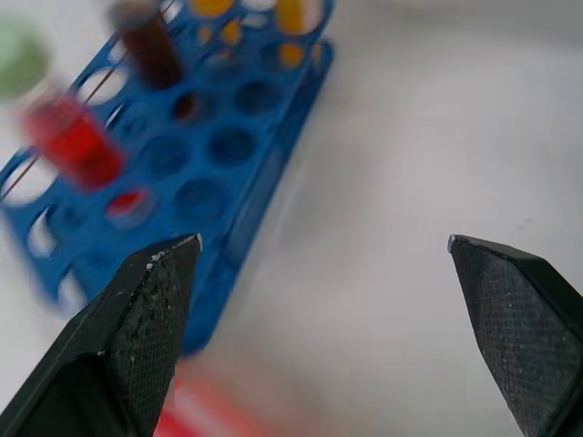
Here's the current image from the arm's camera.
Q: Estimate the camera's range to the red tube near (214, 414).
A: Its depth is about 6.4 inches.
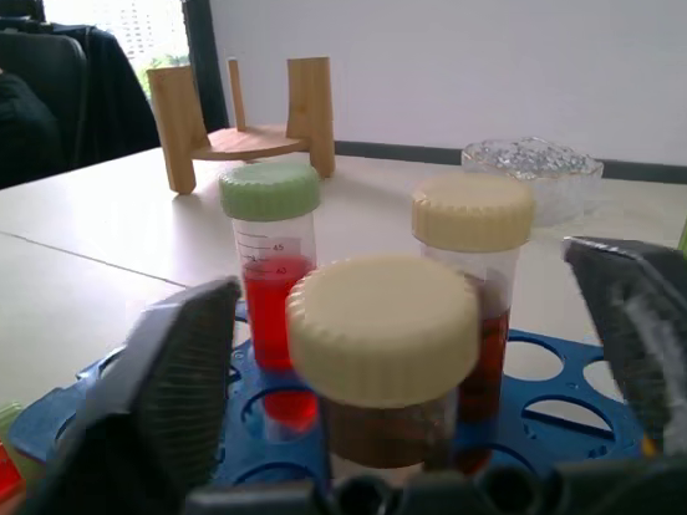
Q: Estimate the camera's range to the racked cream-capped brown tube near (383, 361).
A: Its depth is about 3.0 inches.
